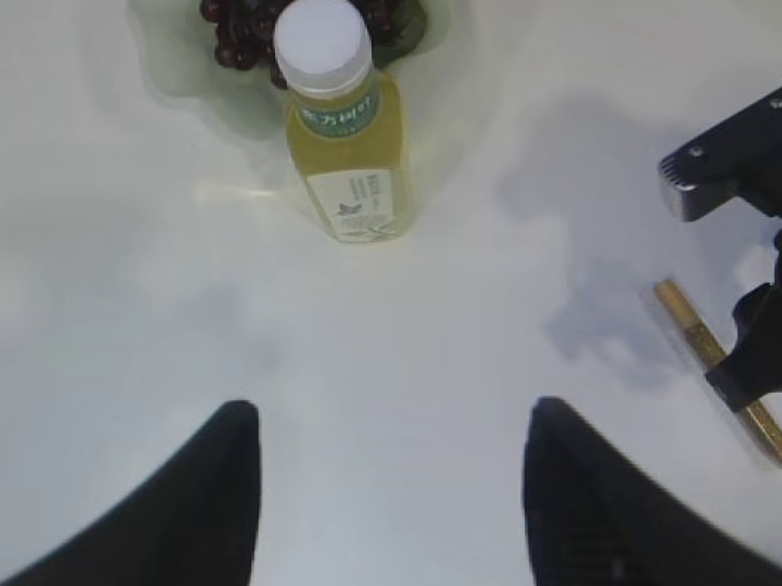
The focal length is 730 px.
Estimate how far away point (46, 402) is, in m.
0.481
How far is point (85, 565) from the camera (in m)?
0.072
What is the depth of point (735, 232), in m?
0.472
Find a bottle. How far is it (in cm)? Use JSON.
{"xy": [344, 110], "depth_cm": 33.1}
